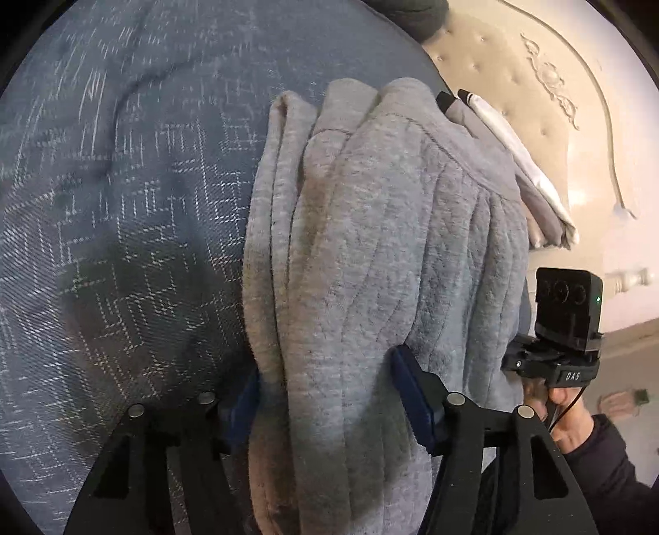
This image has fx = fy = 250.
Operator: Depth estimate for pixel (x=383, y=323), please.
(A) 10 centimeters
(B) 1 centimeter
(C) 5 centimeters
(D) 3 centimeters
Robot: A
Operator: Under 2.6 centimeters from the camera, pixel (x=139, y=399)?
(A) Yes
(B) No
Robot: B
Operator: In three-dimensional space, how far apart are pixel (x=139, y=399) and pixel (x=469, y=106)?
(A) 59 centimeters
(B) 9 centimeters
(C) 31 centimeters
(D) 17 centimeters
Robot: A
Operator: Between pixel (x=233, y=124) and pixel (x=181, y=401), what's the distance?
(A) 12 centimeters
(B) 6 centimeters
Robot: A
